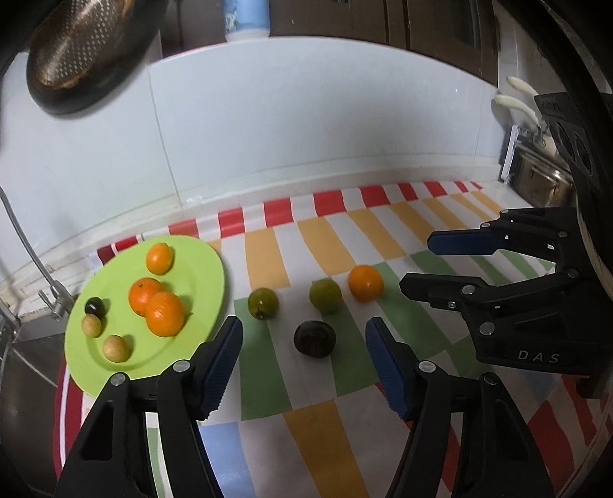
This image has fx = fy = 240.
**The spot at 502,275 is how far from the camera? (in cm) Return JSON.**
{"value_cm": 21.0}

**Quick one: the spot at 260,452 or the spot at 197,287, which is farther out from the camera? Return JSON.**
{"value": "spot at 197,287"}

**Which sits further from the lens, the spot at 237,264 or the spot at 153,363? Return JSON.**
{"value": "spot at 237,264"}

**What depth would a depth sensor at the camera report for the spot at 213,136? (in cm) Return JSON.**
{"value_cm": 24.7}

